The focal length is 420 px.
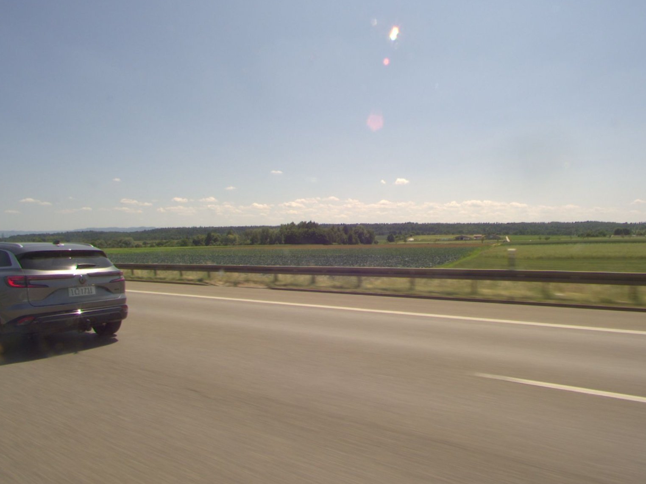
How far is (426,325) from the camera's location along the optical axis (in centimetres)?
807

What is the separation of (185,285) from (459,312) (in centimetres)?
1236

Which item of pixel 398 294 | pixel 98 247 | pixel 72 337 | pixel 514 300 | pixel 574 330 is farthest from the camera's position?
pixel 398 294

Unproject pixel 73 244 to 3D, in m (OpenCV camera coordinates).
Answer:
(-3.37, 0.03, 5.89)

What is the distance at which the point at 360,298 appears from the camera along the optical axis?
12.6m

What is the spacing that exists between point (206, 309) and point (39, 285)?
548cm

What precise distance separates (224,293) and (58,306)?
940cm

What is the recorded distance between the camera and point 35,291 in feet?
17.8

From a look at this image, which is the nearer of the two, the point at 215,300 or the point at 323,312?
the point at 323,312

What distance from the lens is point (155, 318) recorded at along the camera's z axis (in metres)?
6.13

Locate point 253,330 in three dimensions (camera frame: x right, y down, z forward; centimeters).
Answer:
(-128, 159, 787)

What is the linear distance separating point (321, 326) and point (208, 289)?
8902 mm

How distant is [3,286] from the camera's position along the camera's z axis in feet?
20.1

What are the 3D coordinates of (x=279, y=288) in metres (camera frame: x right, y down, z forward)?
(-1.56, 1.66, 15.45)

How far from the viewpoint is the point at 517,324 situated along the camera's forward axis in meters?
7.93

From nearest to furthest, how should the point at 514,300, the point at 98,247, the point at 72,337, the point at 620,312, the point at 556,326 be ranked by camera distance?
1. the point at 72,337
2. the point at 98,247
3. the point at 556,326
4. the point at 620,312
5. the point at 514,300

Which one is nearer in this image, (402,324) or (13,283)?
(13,283)

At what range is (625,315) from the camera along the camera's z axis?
8.83 metres

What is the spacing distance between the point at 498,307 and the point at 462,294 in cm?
171

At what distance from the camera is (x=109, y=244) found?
6.25 metres

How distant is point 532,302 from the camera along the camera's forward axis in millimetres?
10432

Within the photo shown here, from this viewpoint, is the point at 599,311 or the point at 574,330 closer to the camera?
the point at 574,330

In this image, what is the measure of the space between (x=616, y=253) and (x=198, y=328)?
63830 mm
